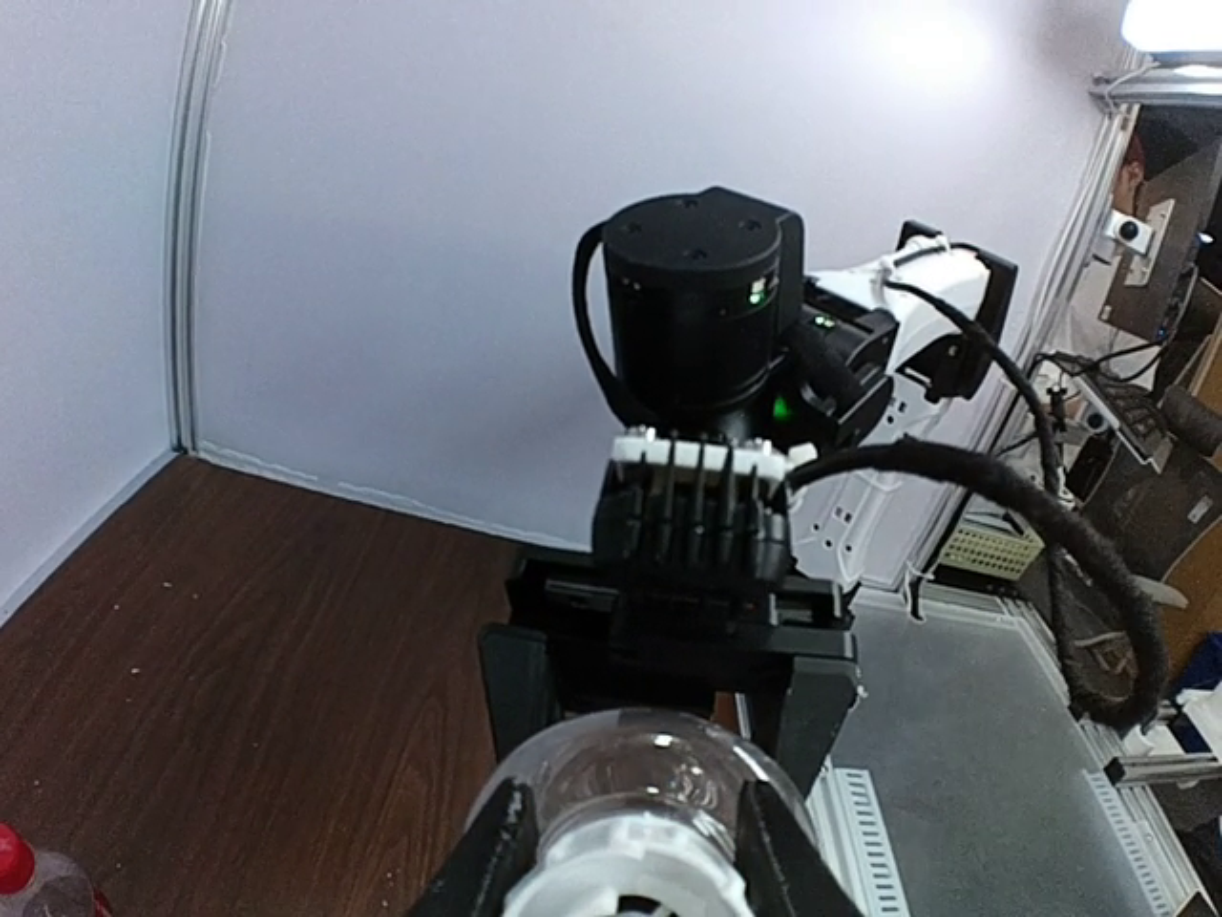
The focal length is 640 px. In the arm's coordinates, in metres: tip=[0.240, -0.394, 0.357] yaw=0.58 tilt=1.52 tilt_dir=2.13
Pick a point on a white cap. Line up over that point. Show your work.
White cap: pixel (638, 854)
Going straight down, the gripper lands at: (634, 811)
Offset right in the image ≈ -0.002 m
Offset up in the image ≈ -0.016 m
Image right, in the arm's axes = (cos(yaw), sin(yaw)) = (cos(0.58), sin(0.58)) = (0.836, 0.548)
Image up, in the arm's axes = (-sin(yaw), cos(yaw)) = (-0.548, 0.836)
Move = offset right × image right + offset up × image up = -0.002 × (0.836, 0.548) + (-0.016) × (-0.548, 0.836) = (0.007, -0.014) m
Target = tip + move = (0.240, -0.394) + (0.007, -0.014) = (0.247, -0.408) m
Length of the move = √(0.007² + (-0.014)²) = 0.016 m
Lined up already (within 0.02 m)? 0.016 < 0.02, so yes
